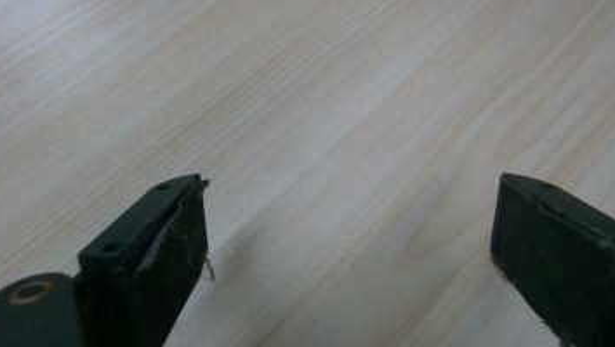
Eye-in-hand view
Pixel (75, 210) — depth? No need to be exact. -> 13 centimetres
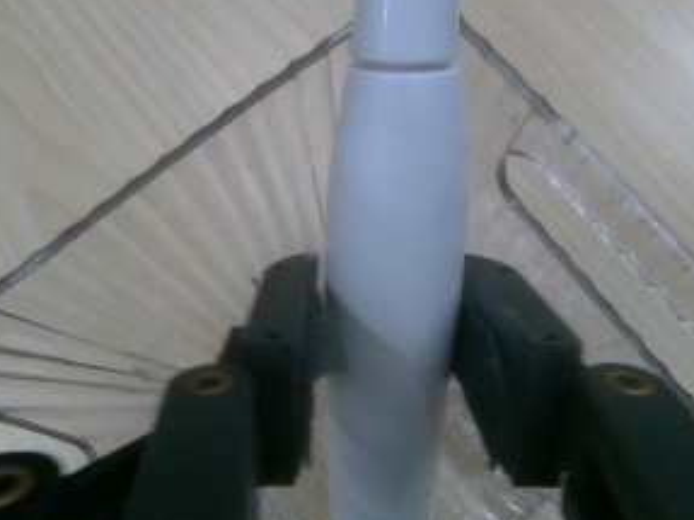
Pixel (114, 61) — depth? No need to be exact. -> 21 centimetres
